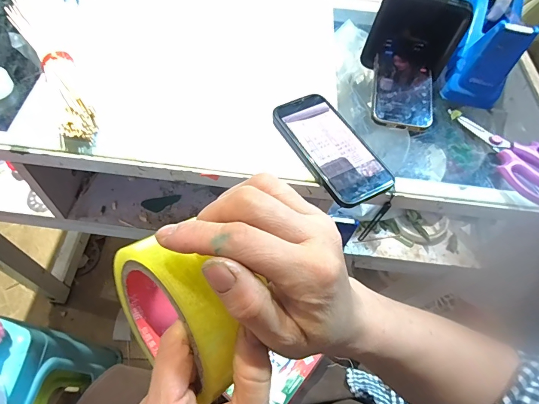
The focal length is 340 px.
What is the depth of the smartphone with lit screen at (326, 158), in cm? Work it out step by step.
Endpoints: (288, 101), (373, 197)
True span ≈ 15.2 cm
Span in the image = √((373 - 288)² + (197 - 101)²) = 128 px
Distance = focal length × true span / span in the image = 340 × 15.2 / 128 = 40.4 cm
